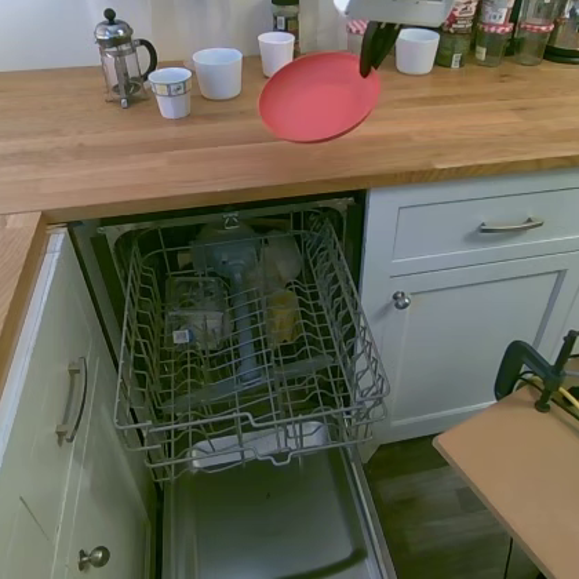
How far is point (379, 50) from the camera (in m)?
0.813
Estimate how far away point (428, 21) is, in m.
0.803
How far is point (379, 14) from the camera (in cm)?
74.8
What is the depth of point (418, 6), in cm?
77.1
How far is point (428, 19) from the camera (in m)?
0.801
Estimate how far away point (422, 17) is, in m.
0.791
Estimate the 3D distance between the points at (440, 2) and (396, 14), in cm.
7.8
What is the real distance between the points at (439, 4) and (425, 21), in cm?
2.9
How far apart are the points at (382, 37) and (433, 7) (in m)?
0.086
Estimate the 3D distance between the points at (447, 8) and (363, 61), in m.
0.144
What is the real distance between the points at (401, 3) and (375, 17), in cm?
4.3
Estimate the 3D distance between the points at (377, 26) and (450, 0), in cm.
12.0
